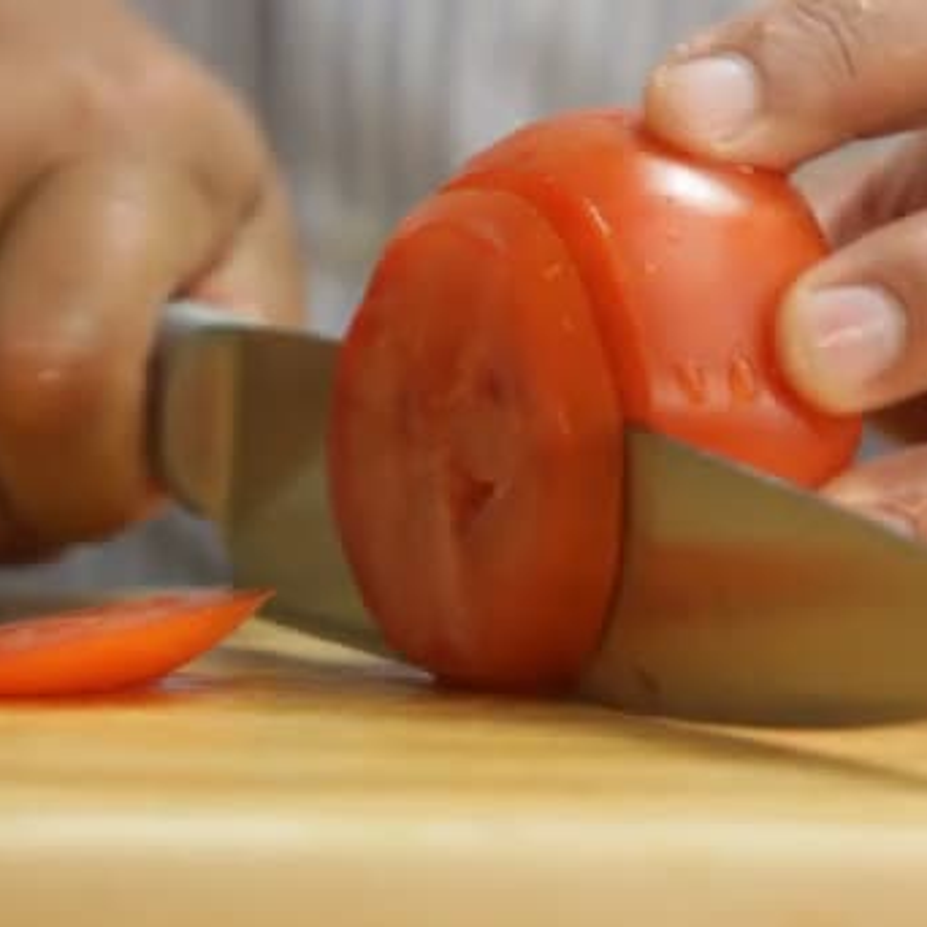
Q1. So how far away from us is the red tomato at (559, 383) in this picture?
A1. Roughly 46.9 centimeters from the viewpoint.

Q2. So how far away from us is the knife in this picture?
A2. Roughly 46.6 centimeters from the viewpoint.

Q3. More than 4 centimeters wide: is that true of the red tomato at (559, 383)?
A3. Yep

